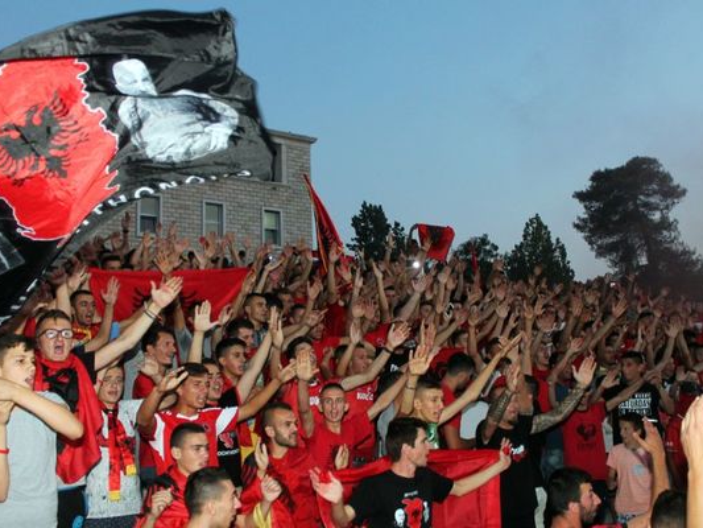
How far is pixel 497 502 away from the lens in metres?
7.20

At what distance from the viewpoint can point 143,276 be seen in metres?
10.5

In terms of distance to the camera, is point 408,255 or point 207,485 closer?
point 207,485

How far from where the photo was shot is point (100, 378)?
6.33m

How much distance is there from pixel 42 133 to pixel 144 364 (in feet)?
7.12

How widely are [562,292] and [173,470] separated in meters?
15.7

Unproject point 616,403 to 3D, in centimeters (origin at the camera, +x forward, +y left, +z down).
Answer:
(1017, -305, 160)

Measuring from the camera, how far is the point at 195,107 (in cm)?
667

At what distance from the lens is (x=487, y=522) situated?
23.5ft

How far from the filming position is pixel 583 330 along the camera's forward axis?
1281cm

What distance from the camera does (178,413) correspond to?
6.58 metres

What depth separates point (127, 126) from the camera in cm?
647

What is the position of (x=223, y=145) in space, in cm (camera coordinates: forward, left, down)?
(666, 97, -89)

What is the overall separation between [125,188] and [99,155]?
30 centimetres

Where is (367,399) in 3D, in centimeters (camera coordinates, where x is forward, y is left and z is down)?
(867, -16, 133)

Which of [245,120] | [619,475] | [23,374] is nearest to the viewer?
[23,374]

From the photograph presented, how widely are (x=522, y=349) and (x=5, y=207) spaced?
5713 millimetres

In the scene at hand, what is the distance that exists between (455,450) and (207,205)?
28.9 metres

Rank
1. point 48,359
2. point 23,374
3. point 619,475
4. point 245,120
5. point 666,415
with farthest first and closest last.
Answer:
point 666,415 → point 619,475 → point 245,120 → point 48,359 → point 23,374

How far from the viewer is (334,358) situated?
376 inches

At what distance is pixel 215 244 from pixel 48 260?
754cm

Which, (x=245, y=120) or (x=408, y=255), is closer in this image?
(x=245, y=120)

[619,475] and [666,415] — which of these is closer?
[619,475]
